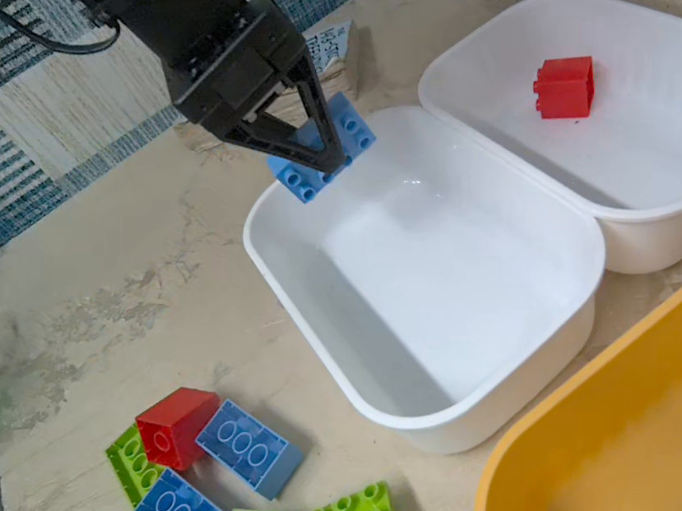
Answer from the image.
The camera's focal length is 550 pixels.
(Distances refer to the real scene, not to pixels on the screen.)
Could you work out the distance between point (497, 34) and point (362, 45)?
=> That's roughly 23.4 centimetres.
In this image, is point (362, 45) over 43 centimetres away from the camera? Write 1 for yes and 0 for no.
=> 1
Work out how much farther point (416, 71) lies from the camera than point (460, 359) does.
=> 23.4 centimetres.
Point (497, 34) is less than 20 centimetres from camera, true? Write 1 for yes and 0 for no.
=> 0
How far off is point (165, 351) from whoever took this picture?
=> The depth is 47.5 centimetres.
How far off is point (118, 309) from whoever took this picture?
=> It's 53.8 centimetres away.
